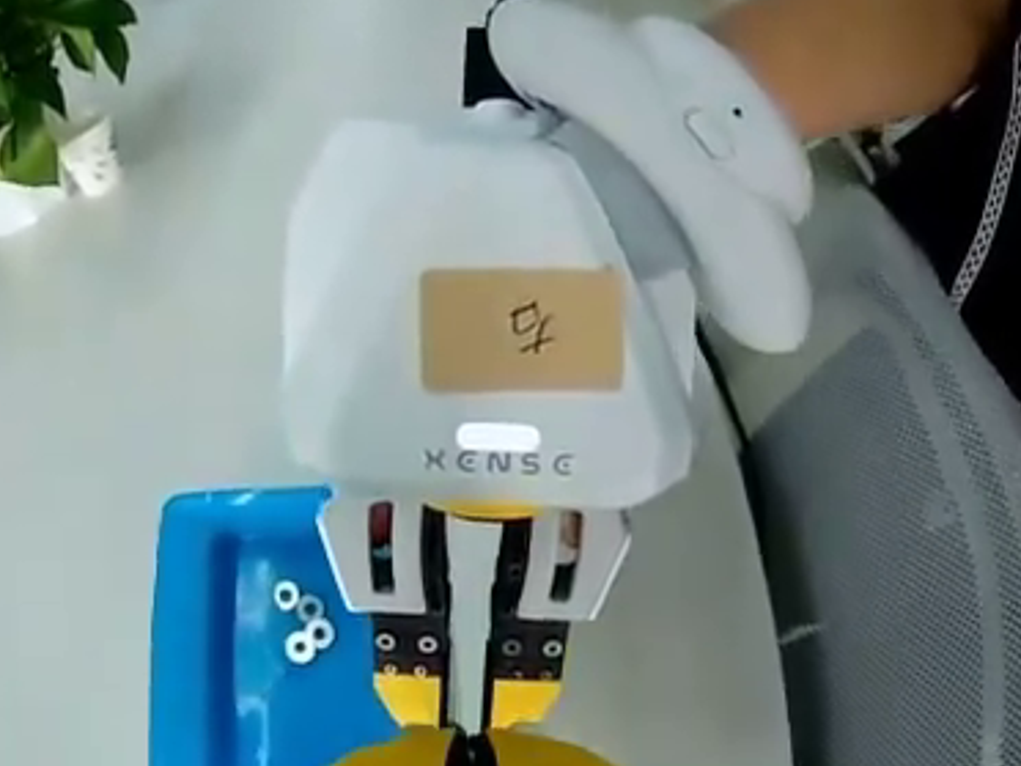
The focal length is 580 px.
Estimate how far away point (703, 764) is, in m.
0.26
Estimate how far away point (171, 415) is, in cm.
34.7
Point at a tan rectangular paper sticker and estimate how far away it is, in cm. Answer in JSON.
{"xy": [500, 330], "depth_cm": 6.7}
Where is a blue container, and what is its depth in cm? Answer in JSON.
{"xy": [245, 726], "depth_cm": 26.8}
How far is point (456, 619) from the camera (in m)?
0.30
